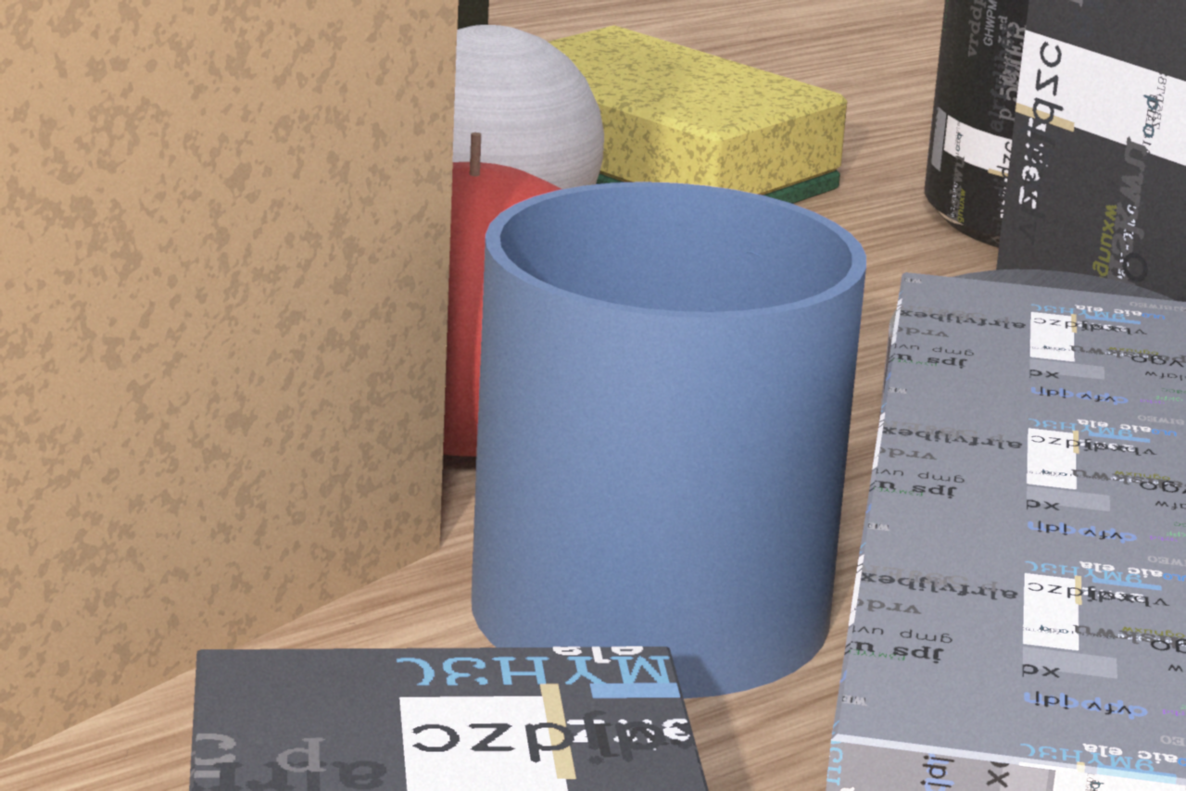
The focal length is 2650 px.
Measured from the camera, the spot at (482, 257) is 24.0 inches away.
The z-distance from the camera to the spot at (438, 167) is 22.1 inches.
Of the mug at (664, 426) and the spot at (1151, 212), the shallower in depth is the mug at (664, 426).
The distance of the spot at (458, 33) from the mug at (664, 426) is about 10.2 inches.
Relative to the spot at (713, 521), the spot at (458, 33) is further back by 8.7 inches.
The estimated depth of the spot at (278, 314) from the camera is 21.1 inches.
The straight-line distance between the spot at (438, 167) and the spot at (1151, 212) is 9.0 inches.
